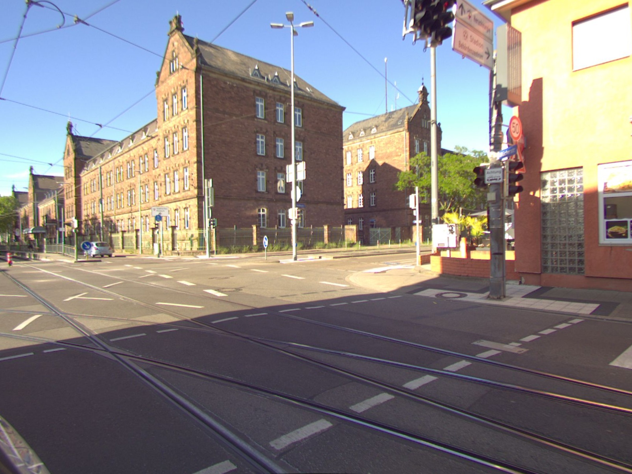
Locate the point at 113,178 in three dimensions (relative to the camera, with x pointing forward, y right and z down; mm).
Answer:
(59743, -30732, -8658)

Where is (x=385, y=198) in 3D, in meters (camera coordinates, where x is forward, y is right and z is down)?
(63.02, 11.15, -5.90)

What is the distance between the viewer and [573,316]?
750 cm

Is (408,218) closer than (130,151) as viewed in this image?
No

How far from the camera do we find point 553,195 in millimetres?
10157

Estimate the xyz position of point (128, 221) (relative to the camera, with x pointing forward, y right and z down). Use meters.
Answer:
(55.38, -26.46, -2.07)

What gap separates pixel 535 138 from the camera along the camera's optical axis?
33.7 feet

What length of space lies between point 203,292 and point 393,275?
270 inches

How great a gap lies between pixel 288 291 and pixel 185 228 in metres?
30.3

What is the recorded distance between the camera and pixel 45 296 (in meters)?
10.8

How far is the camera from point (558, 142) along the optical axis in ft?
32.3

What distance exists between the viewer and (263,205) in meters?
41.7

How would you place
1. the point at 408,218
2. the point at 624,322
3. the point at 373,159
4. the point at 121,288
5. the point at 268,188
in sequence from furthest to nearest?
the point at 373,159 > the point at 408,218 > the point at 268,188 > the point at 121,288 > the point at 624,322

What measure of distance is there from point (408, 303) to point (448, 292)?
1896mm

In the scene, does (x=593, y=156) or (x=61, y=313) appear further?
(x=593, y=156)

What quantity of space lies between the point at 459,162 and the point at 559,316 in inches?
1886

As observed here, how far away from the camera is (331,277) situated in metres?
15.6

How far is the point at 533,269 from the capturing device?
408 inches

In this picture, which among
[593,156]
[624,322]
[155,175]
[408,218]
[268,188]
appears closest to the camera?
[624,322]

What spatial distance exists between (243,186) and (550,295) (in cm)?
3404

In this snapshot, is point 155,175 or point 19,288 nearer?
point 19,288

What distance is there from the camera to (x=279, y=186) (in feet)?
147

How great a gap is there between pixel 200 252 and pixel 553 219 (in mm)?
29837
